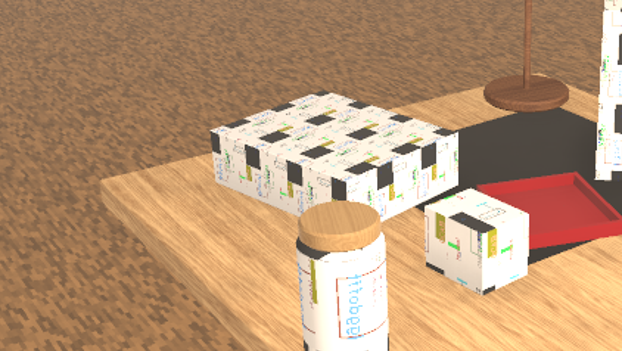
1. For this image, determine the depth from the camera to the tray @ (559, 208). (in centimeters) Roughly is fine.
114
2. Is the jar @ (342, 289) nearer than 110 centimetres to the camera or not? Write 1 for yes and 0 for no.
1
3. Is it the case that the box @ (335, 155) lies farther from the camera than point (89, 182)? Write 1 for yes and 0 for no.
0
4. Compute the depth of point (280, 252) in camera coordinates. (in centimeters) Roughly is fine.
110
